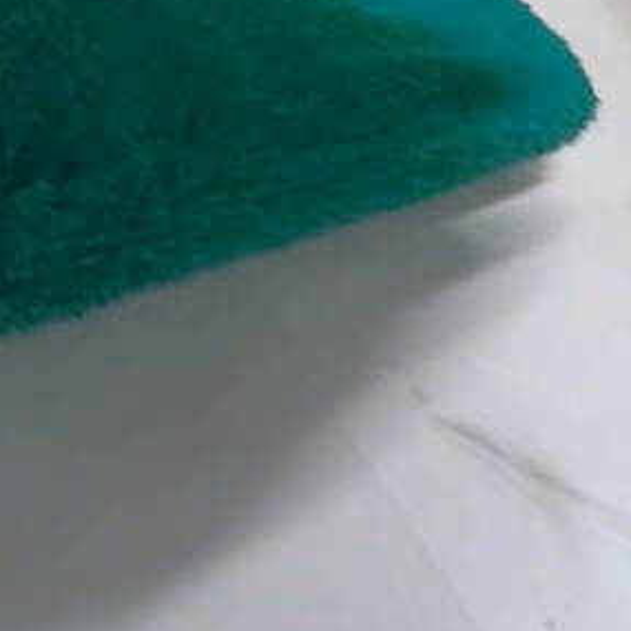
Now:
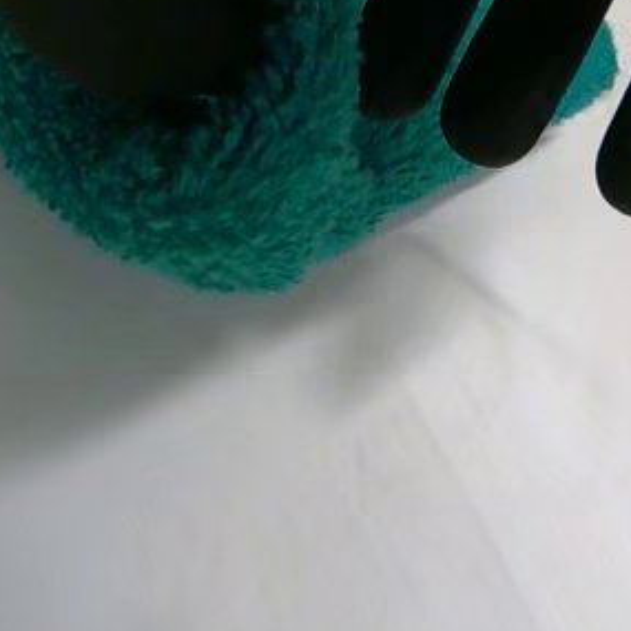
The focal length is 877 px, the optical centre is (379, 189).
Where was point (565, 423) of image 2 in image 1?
out of view
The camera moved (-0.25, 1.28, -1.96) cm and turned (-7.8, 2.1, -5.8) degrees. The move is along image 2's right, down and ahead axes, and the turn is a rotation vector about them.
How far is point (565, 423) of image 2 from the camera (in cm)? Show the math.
Same point in image 1: out of view, so can't triangulate
Depth by eye ~ 21.3 cm
